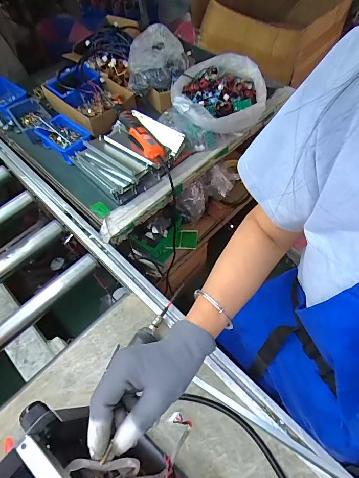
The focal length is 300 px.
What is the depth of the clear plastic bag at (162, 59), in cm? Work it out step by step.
Opposite edges: (158, 23), (158, 91)
Physical span ≈ 21.0 cm
Span in pixels = 91 - 23 = 68 px
Distance from the camera = focal length × physical span / span in pixels = 300 × 21.0 / 68 = 92.6 cm
